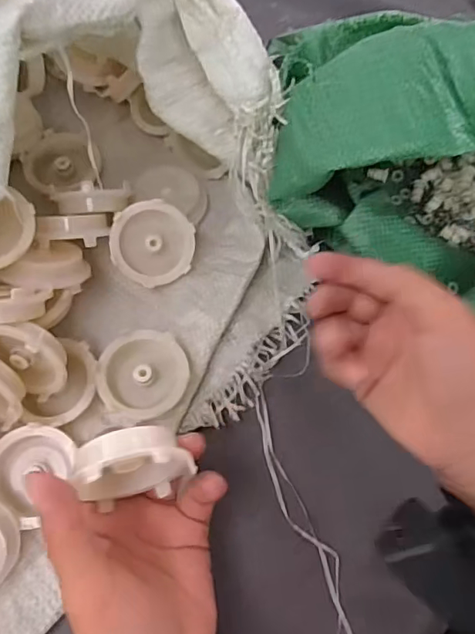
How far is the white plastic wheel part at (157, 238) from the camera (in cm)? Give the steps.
Edge pixels: (153, 199), (153, 288)
True size ≈ 6.3 cm
Size in pixels = 288 − 199 = 89 px
Focal length ≈ 500 px
Depth = focal length × true size ÷ size in pixels = 500 × 6.3 ÷ 89 = 35.4 cm
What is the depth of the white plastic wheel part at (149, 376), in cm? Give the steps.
Edge pixels: (96, 376), (190, 376)
True size ≈ 6.1 cm
Size in pixels = 190 − 96 = 94 px
Depth = focal length × true size ÷ size in pixels = 500 × 6.1 ÷ 94 = 32.4 cm
